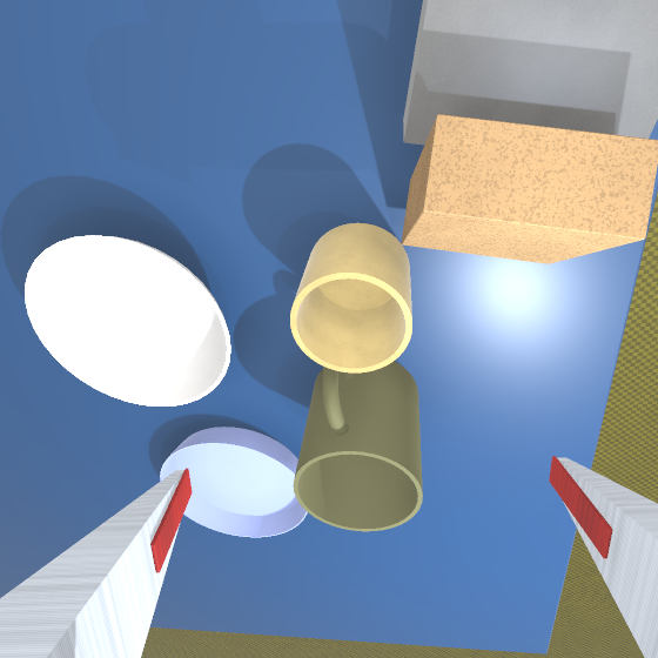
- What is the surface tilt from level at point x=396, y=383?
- 90 degrees
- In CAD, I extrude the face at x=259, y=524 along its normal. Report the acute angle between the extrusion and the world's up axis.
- 74 degrees
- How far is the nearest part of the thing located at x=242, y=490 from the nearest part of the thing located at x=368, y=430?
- 5.3 centimeters
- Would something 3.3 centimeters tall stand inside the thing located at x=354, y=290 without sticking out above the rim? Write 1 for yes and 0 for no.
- 1
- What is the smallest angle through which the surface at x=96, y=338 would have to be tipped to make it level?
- 39 degrees
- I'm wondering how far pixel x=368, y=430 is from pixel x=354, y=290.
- 9.6 centimeters
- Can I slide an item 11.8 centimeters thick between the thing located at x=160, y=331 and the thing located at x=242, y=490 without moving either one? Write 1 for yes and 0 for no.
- 0
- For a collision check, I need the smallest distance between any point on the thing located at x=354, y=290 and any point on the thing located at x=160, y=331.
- 5.4 centimeters
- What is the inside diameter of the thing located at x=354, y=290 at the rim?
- 6.2 centimeters
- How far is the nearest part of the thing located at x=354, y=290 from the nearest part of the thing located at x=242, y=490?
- 15.0 centimeters
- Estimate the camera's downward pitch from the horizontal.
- 54 degrees
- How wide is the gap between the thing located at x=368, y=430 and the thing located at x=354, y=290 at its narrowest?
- 0.5 centimeters
